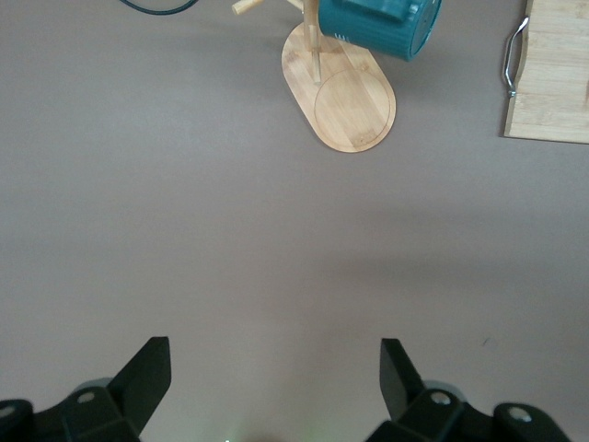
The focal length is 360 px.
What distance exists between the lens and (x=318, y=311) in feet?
2.083

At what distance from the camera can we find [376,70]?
1.820 feet

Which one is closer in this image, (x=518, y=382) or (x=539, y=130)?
(x=539, y=130)

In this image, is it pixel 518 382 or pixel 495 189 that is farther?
pixel 518 382

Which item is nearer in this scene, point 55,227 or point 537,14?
point 537,14

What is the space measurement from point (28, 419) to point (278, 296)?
54.0cm

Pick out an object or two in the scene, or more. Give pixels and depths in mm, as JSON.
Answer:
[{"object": "cup", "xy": [382, 26], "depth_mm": 323}]

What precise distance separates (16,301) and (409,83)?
2.571 feet

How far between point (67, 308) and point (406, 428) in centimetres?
71.9

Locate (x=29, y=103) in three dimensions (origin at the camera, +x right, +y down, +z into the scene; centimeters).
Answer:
(-43.9, -19.9, 58.1)

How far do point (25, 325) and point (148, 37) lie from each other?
55.6cm

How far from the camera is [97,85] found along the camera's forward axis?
57.4cm

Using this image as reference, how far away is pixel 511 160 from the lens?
22.97 inches

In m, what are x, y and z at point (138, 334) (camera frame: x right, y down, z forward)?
(-0.291, 0.201, 0.649)

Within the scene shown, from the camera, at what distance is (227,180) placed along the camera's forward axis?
1.960 feet

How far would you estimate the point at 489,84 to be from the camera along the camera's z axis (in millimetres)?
564

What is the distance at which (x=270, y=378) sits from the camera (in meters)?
0.659

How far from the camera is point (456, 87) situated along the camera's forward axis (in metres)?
0.565
